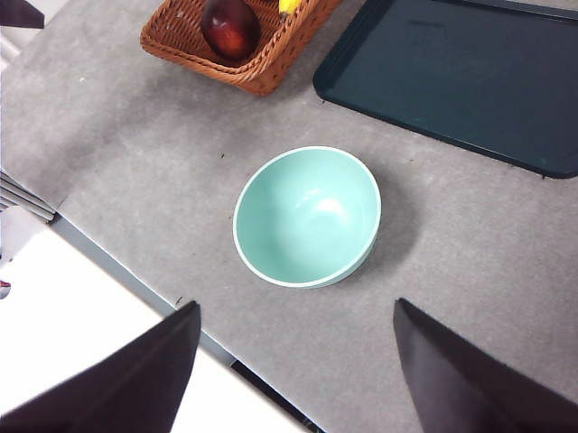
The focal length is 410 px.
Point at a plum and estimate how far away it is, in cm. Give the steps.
Location: (230, 28)
Opposite edges: (202, 32), (259, 32)
Size in the image = 259 - 202 = 57 px
True size ≈ 6.3 cm
Depth = focal length · true size / size in the image = 410 · 6.3 / 57 = 45.3 cm
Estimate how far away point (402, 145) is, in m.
0.374
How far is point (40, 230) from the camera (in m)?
0.478
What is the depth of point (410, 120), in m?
0.377
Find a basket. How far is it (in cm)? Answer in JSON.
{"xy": [261, 73], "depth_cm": 39.5}
